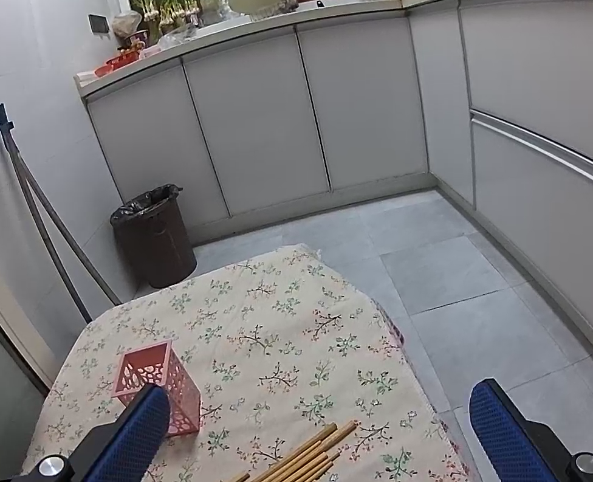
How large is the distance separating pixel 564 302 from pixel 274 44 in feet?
3.82

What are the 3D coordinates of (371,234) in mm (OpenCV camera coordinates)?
(257, -23, 1273)

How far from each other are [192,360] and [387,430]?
309 mm

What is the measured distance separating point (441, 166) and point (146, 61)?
3.660 feet

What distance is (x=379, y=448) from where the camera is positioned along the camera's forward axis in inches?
13.56

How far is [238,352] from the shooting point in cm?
52.7

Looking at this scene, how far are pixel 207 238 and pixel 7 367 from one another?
1031 millimetres

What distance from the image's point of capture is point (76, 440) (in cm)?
43.0

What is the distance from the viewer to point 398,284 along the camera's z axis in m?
1.01

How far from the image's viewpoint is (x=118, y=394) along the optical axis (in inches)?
14.58

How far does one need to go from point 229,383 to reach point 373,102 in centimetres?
112.9

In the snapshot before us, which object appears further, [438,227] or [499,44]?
[438,227]

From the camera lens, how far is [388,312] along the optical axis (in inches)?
36.08

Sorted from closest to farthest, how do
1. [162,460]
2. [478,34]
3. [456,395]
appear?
[162,460], [456,395], [478,34]

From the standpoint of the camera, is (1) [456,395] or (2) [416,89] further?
(2) [416,89]

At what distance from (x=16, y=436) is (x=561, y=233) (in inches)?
45.20

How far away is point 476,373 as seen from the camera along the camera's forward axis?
67.9 cm

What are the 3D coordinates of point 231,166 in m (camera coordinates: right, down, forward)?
(-0.244, -0.280, 1.367)

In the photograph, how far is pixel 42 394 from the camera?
578 mm

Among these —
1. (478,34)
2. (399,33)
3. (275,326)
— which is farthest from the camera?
(399,33)

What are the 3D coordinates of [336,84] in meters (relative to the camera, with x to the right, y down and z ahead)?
(0.135, -0.559, 1.249)

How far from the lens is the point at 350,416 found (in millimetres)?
394
